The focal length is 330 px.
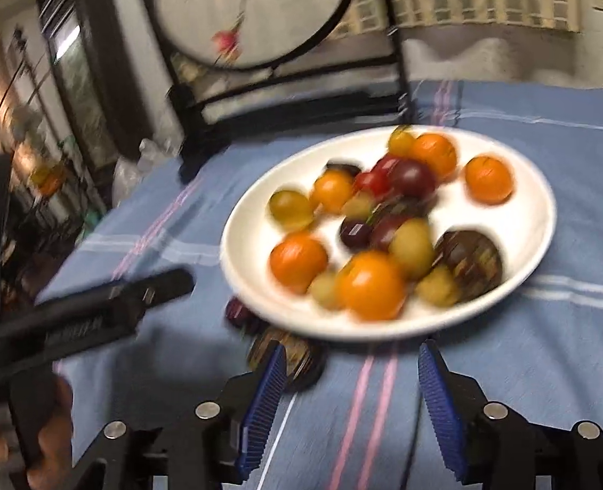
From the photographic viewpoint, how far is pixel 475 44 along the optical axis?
77.0cm

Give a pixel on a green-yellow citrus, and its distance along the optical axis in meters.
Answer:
(290, 206), 0.262 meters

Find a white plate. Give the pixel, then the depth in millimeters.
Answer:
[528,201], 204 millimeters

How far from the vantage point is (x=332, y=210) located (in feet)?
0.883

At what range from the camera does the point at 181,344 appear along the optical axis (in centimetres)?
23.4

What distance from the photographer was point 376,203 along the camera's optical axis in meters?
0.259

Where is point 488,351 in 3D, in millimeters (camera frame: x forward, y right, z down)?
(151, 101, 58)

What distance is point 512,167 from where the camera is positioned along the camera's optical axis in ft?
0.749

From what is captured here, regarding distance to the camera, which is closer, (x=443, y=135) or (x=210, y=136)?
(x=443, y=135)

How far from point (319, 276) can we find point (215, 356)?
93mm

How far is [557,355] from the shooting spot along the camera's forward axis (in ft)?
0.425

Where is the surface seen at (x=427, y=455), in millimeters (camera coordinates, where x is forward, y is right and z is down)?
(124, 57, 100)

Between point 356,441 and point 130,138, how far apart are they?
1.644 m

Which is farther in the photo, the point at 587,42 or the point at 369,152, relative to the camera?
the point at 587,42

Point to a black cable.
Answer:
(408,467)

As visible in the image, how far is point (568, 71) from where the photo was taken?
659 millimetres

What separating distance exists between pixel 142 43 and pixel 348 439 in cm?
171.2

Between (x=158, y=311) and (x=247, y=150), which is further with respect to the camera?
(x=247, y=150)

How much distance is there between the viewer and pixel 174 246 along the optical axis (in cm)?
34.6

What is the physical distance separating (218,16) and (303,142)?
228 mm

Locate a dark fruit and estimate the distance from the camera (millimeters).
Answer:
(298, 355), 170 millimeters
